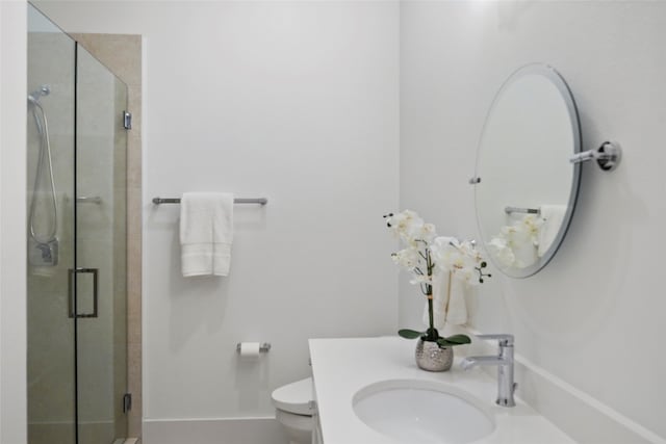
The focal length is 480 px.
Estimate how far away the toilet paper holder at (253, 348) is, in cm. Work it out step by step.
Endpoints: (236, 349), (270, 349)
Real span ≈ 18.0 cm
Span in pixels = 270 - 236 = 34 px
Depth = focal length × real span / span in pixels = 480 × 18.0 / 34 = 254.1 cm
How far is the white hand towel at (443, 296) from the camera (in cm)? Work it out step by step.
Endpoints: (441, 270), (441, 329)
Real span ≈ 19.5 cm
Span in pixels = 329 - 270 = 59 px
Depth = focal length × real span / span in pixels = 480 × 19.5 / 59 = 158.6 cm
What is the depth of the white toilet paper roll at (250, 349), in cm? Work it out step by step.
Endpoints: (238, 347), (260, 347)
Real span ≈ 11.1 cm
Span in pixels = 260 - 238 = 22 px
Depth = focal length × real span / span in pixels = 480 × 11.1 / 22 = 242.2 cm
